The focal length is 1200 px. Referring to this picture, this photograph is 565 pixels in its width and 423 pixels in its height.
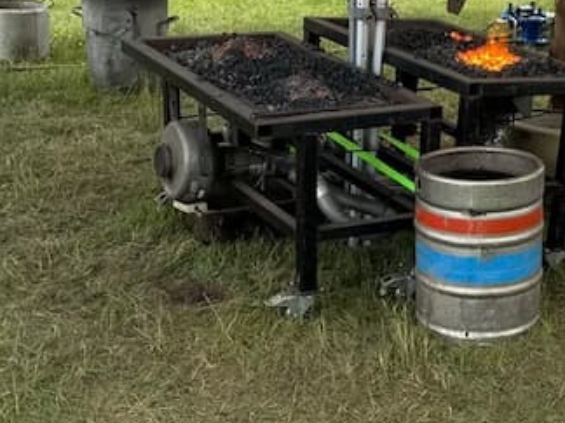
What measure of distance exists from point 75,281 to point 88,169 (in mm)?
1321

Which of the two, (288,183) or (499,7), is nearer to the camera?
(288,183)

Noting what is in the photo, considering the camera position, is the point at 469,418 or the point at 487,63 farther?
the point at 487,63

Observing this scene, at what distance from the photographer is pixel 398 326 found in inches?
158

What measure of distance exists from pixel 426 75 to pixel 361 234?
2.22 feet

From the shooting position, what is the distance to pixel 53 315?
14.2 ft

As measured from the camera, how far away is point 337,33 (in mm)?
5122

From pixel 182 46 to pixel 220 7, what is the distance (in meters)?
4.42

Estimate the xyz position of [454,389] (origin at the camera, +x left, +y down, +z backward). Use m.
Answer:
(-0.53, 0.56, -3.71)

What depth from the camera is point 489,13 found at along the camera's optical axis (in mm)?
9620

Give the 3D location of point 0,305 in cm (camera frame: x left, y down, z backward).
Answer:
(96, 33, -442)

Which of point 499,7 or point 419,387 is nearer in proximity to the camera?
point 419,387

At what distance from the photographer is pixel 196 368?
393 centimetres

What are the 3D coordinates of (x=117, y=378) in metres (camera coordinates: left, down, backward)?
(0.50, 0.52, -3.88)

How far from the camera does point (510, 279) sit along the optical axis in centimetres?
395

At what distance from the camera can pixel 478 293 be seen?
3926mm

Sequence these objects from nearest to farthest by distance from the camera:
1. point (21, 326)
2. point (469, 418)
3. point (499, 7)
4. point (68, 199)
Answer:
point (469, 418), point (21, 326), point (68, 199), point (499, 7)

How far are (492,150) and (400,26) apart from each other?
1.31 metres

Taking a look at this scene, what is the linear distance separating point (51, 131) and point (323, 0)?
146 inches

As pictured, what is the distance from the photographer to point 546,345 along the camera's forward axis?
13.0ft

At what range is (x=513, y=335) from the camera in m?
4.02

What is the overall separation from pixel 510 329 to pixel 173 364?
111cm

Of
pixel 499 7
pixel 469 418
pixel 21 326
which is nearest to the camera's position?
pixel 469 418
